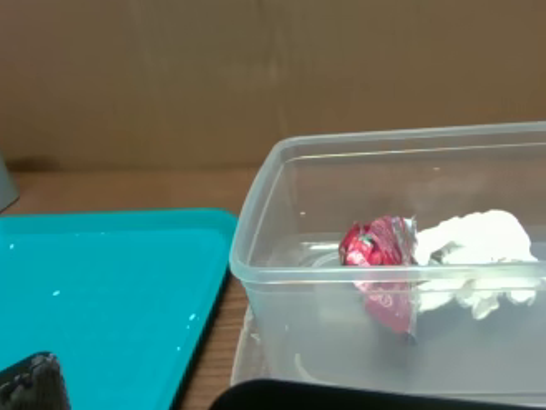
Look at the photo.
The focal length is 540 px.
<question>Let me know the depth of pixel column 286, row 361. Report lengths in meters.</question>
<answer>Around 0.319 m.</answer>
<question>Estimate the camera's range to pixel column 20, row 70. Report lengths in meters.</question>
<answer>Around 0.671 m.</answer>
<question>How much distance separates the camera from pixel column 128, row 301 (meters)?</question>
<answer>Around 0.438 m.</answer>
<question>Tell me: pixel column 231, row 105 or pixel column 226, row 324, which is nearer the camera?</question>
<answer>Pixel column 226, row 324.</answer>
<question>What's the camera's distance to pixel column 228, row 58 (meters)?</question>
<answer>Around 0.600 m.</answer>
